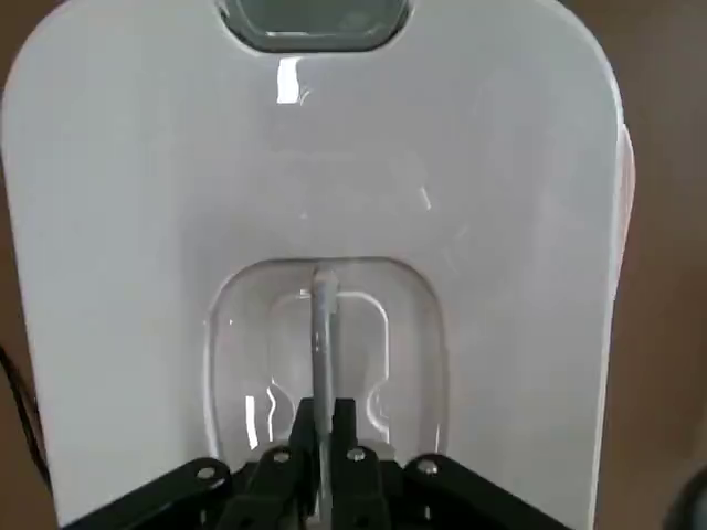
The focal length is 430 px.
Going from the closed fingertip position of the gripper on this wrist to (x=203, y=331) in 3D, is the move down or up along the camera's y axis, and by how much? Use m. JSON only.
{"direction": "up", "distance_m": 0.029}

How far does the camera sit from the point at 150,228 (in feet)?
0.52

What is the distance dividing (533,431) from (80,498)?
18.7 centimetres

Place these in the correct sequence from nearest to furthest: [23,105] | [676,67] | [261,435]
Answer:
[23,105] → [261,435] → [676,67]

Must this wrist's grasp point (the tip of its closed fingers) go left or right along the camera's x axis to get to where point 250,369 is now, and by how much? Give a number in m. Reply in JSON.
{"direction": "left", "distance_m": 0.034}

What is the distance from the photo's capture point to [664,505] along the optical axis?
16.92 inches

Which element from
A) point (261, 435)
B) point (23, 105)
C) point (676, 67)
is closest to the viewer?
point (23, 105)

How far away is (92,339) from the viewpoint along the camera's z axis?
16.3cm

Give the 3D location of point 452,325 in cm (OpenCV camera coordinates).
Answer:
(3.8, 2.3, 16.7)

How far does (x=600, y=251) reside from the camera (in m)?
0.16

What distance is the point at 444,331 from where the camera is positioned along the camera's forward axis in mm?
168

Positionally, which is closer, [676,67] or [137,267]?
[137,267]

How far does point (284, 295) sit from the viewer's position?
16.9cm

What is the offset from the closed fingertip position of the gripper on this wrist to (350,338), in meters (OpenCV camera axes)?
(0.007, -0.026, 0.017)

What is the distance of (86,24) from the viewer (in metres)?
0.14

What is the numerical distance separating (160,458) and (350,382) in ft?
0.28

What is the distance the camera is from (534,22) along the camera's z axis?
5.70 inches

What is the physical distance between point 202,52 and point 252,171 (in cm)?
4.3

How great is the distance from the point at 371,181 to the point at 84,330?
12.3 centimetres

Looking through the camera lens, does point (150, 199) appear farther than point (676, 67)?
No

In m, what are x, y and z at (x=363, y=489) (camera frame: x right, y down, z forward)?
(0.002, 0.048, 0.091)

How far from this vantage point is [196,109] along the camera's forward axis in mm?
150

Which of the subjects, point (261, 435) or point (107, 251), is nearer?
point (107, 251)

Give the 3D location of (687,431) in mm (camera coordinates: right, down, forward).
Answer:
(322, 159, 411)

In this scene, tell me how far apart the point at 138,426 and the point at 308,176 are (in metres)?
0.12

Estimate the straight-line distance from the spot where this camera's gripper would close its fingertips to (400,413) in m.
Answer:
0.04

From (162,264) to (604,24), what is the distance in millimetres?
358
